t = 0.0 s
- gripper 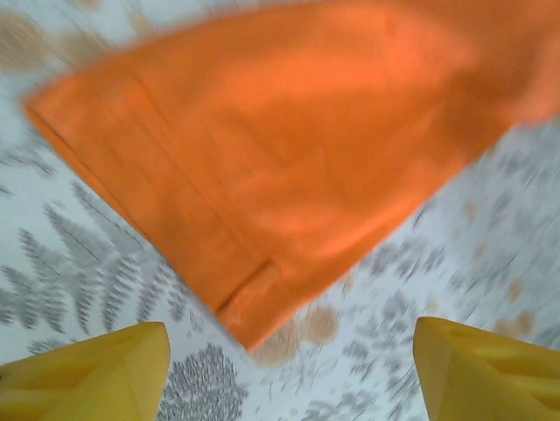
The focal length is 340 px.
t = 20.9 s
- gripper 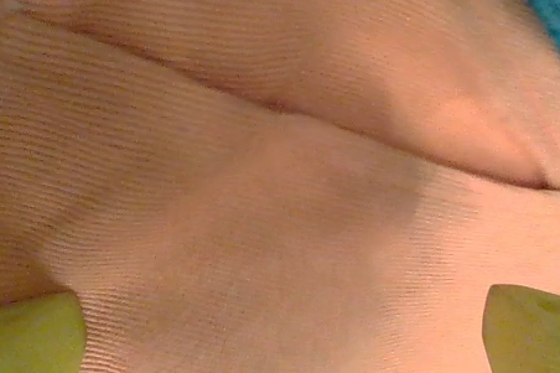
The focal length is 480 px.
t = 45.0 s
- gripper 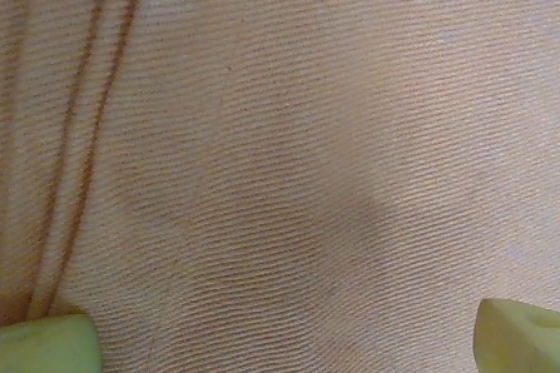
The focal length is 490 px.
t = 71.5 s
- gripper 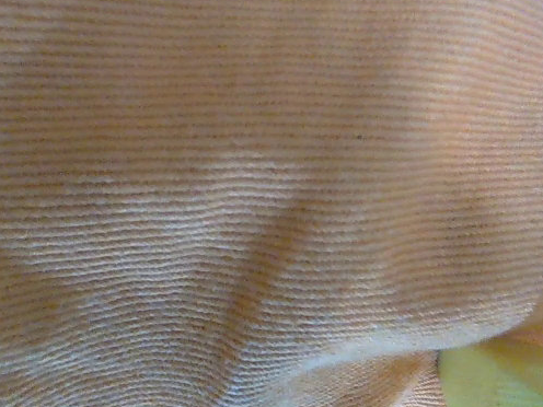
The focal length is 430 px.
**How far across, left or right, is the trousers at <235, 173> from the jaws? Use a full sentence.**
Relative to the jaws, the side-to-side position of the trousers at <235, 173> is 0.2 cm to the left.

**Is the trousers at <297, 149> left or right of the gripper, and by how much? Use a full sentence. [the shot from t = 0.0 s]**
Laterally, the trousers at <297, 149> lies away from the gripper tips by 0.9 cm to the right.

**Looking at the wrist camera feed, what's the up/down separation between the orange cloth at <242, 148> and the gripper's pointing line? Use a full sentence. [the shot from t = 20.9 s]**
The gripper's vertical error to the orange cloth at <242, 148>, expressed in its own frame, is 2.8 cm up.

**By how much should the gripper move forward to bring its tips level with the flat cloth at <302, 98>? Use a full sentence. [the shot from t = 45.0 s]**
The approach depth from the fingertips to the flat cloth at <302, 98> is about 3.3 cm.

